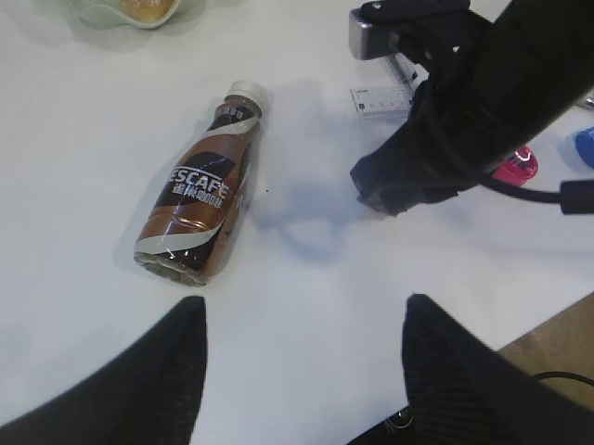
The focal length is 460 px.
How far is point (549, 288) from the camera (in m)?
0.377
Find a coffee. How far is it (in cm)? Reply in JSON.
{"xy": [200, 199], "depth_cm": 31.0}
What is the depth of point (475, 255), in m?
0.380
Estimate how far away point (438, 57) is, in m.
0.223
